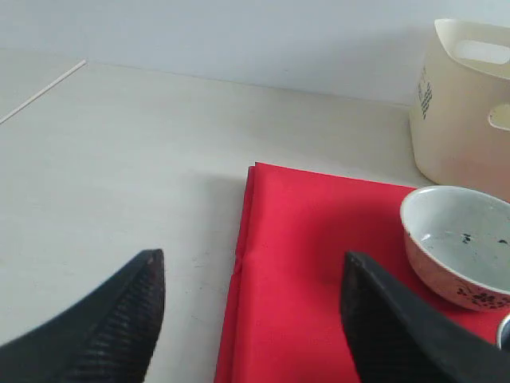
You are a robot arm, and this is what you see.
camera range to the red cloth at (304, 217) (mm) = 378
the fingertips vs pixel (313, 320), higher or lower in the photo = higher
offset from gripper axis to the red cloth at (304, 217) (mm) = right: 47, down: 100
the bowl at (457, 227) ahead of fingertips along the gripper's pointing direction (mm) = 224
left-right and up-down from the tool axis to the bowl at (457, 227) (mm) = right: 187, down: 102
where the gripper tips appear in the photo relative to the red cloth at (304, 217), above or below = below
